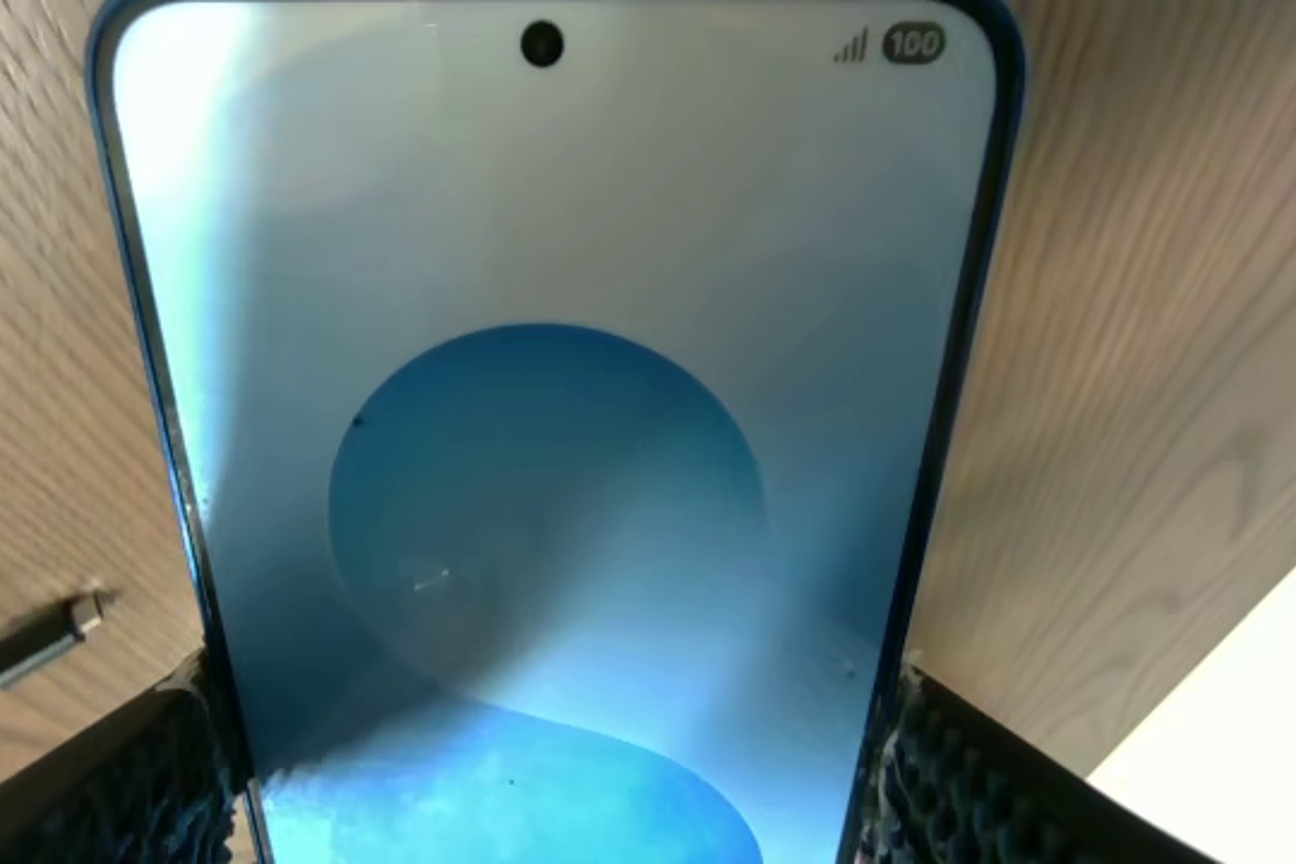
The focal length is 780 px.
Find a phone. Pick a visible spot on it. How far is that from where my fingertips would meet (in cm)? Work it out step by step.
Where the fingertips would meet: pixel (551, 709), depth ≈ 9.5 cm
Phone: pixel (555, 248), depth ≈ 7.1 cm
Forward = object depth - fingertip depth = 7.1 - 9.5 = -2.4 cm
Right of the fingertips ≈ 0.1 cm
Down from the fingertips ≈ -5.1 cm
Straight-line distance = sqrt(forward^2 + right^2 + down^2) = sqrt((-2.4)^2 + 0.1^2 + (-5.1)^2) = 5.6 cm
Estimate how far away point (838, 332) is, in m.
0.073
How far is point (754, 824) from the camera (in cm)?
9.6
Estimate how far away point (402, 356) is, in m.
0.075
